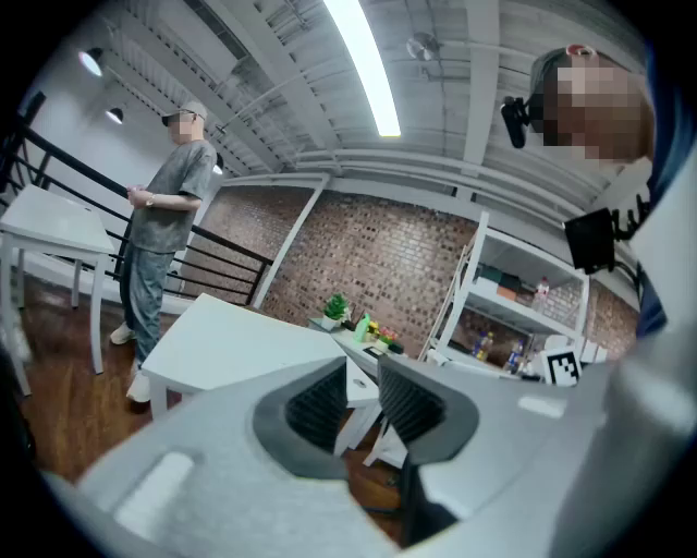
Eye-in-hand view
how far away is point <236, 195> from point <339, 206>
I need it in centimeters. 314.9 centimeters.
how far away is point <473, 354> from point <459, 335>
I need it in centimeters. 31.4 centimeters.
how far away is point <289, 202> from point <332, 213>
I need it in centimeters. 96.2 centimeters.
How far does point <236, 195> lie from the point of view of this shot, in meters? 3.354 meters.
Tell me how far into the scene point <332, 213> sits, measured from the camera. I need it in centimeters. 210.5 centimeters.
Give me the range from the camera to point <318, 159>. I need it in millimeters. 2117 millimeters.
